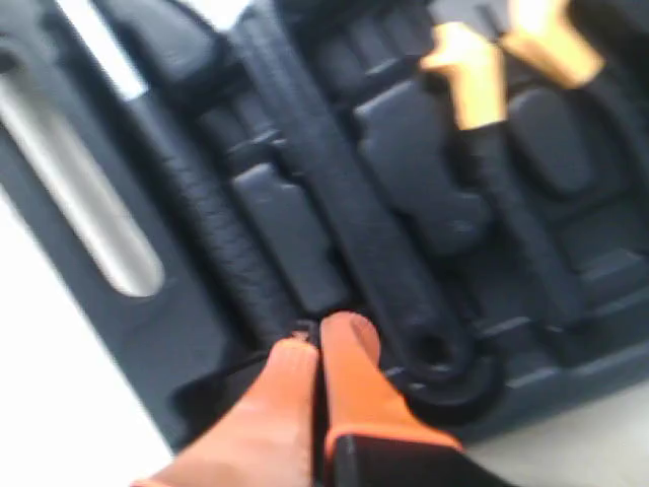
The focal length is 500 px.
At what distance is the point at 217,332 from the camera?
166mm

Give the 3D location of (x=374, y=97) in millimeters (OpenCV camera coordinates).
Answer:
(15, -38, 150)

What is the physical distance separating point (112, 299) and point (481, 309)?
0.122m

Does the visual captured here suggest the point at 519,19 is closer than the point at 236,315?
Yes

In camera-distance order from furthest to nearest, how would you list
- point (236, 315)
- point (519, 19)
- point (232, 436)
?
point (236, 315) → point (519, 19) → point (232, 436)

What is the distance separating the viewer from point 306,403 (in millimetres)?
81

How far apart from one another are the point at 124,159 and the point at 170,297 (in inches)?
1.87

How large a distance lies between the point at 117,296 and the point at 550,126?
0.481ft

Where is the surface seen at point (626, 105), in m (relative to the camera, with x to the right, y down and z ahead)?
(0.083, -0.033, 0.139)

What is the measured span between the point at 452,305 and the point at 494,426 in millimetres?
39

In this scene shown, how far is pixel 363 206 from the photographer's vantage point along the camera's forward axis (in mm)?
152

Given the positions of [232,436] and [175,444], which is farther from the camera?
[175,444]

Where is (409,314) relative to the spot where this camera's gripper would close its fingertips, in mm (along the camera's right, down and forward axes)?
(27, -4, 33)

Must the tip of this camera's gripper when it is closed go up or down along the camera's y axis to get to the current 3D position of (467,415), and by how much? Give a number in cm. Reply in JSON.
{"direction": "down", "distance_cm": 2.8}

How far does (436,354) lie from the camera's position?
6.08 inches

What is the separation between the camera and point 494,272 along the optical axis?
15.7cm

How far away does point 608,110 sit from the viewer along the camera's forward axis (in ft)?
0.460

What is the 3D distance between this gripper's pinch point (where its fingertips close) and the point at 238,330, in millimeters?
56

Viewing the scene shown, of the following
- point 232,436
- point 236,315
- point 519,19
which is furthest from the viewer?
point 236,315

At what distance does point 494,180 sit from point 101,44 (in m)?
0.127

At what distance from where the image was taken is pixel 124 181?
0.163 m

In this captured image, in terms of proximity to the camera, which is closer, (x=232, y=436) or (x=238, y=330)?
(x=232, y=436)

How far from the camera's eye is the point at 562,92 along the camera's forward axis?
143 mm

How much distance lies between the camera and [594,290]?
15.2 centimetres

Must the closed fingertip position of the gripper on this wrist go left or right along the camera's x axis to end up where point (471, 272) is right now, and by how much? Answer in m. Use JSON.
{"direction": "right", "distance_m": 0.047}

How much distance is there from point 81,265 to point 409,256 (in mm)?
111

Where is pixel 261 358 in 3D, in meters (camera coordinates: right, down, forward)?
(-0.021, 0.046, 0.169)
